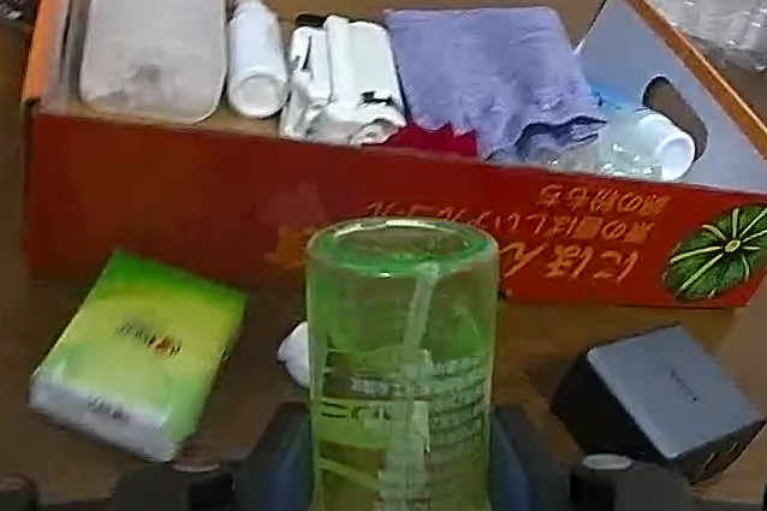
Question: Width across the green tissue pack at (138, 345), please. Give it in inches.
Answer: Just about 1.9 inches.

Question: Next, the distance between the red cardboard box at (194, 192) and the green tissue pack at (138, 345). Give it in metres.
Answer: roughly 0.054 metres

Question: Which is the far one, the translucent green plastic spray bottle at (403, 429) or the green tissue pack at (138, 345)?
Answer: The green tissue pack sits farther back.

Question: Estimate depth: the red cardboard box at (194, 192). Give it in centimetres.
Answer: That's 28.8 centimetres.

